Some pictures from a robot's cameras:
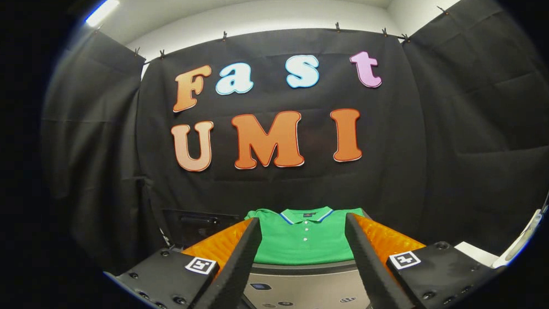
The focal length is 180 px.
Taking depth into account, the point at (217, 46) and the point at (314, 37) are 71.7 centimeters apart.
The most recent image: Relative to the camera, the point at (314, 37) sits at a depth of 96.2 centimeters.
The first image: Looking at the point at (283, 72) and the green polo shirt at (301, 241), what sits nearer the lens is the green polo shirt at (301, 241).
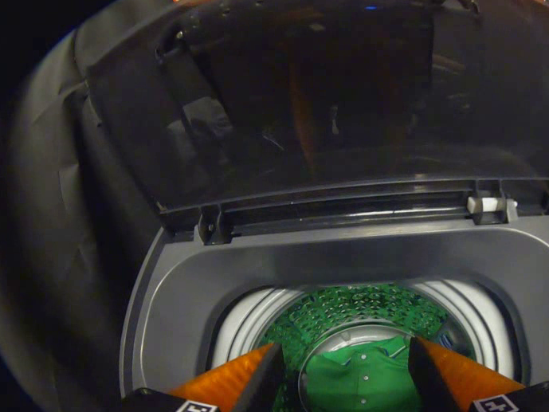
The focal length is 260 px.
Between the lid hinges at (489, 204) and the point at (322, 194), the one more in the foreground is the lid hinges at (489, 204).
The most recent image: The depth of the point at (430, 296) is 17.9 centimeters.
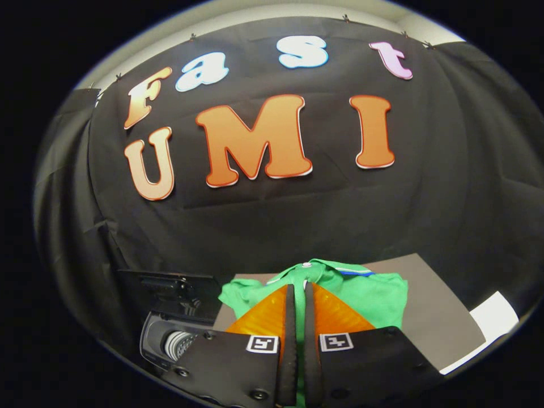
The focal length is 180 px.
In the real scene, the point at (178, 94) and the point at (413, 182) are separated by 108.7 centimeters, point to point.
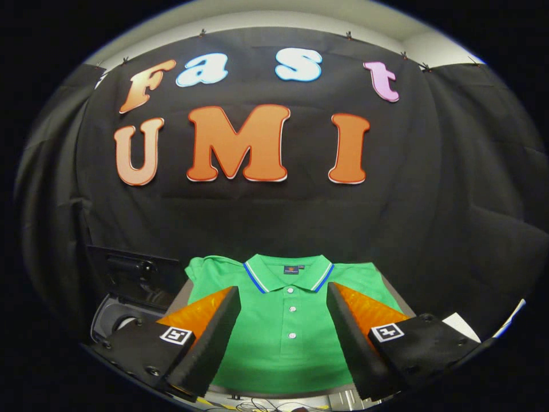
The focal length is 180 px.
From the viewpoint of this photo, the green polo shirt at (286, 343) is 15.0 centimeters away.
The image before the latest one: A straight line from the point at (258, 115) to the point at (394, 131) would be 51.0 centimeters long.
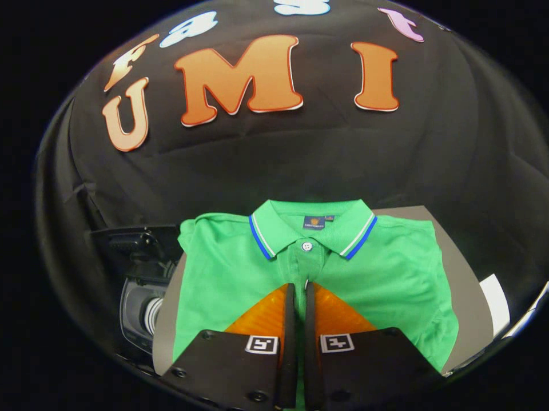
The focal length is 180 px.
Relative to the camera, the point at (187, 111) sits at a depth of 48.7 centimeters.
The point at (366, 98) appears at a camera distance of 43.5 centimeters.
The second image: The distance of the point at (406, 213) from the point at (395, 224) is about 1.7 centimeters.
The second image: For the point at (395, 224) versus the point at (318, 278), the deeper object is the point at (318, 278).
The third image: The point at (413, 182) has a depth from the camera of 57.5 centimeters.
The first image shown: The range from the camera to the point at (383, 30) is 90.9 centimeters.
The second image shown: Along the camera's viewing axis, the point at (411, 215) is 17.0 centimeters out.
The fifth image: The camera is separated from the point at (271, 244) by 19.3 centimeters.
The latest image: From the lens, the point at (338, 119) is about 49.9 centimeters away.
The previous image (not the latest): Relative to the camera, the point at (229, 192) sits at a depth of 69.7 centimeters.
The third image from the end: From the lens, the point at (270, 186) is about 65.2 centimeters away.
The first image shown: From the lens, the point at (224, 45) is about 101.4 centimeters away.
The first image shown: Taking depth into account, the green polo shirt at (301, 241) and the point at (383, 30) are 173.7 centimeters apart.
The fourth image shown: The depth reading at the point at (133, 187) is 66.2 centimeters.
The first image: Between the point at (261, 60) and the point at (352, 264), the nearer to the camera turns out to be the point at (352, 264).
